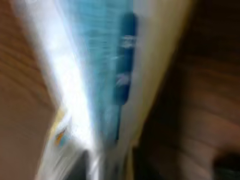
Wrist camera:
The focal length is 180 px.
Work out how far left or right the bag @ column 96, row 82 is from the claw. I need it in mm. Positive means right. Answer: -6
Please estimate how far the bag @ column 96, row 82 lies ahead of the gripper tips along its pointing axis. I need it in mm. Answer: 48
